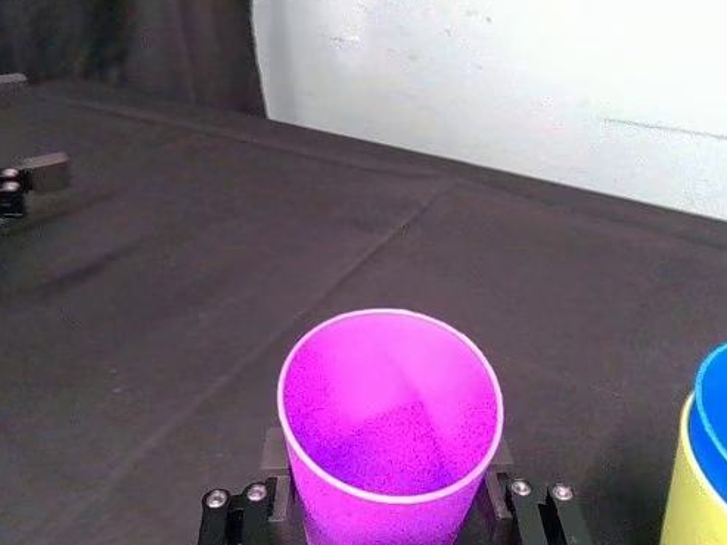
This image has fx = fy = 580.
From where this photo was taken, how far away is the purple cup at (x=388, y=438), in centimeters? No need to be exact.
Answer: 19 cm
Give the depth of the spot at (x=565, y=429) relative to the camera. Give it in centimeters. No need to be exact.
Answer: 24 cm
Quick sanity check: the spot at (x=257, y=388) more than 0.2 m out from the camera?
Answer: Yes
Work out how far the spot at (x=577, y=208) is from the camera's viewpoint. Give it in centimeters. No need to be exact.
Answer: 39 cm
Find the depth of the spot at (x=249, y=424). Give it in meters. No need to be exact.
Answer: 0.25 m
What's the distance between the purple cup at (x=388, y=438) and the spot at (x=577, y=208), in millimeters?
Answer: 261 mm
